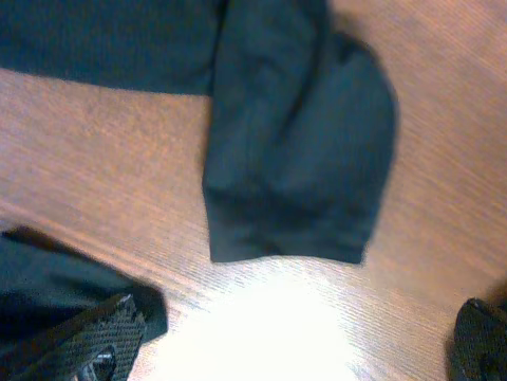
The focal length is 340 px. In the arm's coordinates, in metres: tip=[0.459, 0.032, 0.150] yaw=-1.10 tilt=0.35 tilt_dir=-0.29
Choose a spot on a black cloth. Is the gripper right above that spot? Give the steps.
Black cloth: at (258, 53)
Going straight down, the gripper lands at: (247, 203)
Gap right in the image ≈ 0.009 m
Gap up in the image ≈ 0.099 m
Image right, in the arm's axes = (cos(yaw), sin(yaw)) = (cos(-1.10), sin(-1.10)) = (0.454, -0.891)
Image up, in the arm's axes = (-sin(yaw), cos(yaw)) = (0.891, 0.454)
Move = gap right · image right + gap up · image up = 0.009 · (0.454, -0.891) + 0.099 · (0.891, 0.454) = (0.092, 0.037) m
Target = tip + move = (0.459, 0.032) + (0.092, 0.037) = (0.551, 0.069) m
Distance to move = √(0.092² + 0.037²) = 0.099 m
Lined up (within 0.02 m)? 0.099 ≥ 0.02, so no
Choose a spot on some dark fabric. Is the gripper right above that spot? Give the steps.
Dark fabric: at (31, 286)
Going straight down, the gripper lands at: (247, 203)
Gap right in the image ≈ -0.140 m
Gap up in the image ≈ -0.051 m
Image right, in the arm's axes = (cos(yaw), sin(yaw)) = (cos(-1.10), sin(-1.10)) = (0.454, -0.891)
Image up, in the arm's axes = (-sin(yaw), cos(yaw)) = (0.891, 0.454)
Move = gap right · image right + gap up · image up = -0.140 · (0.454, -0.891) + (-0.051) · (0.891, 0.454) = (-0.109, 0.102) m
Target = tip + move = (0.459, 0.032) + (-0.109, 0.102) = (0.350, 0.134) m
Distance to move = √((-0.109)² + 0.102²) = 0.149 m
Lined up (within 0.02 m)? 0.149 ≥ 0.02, so no
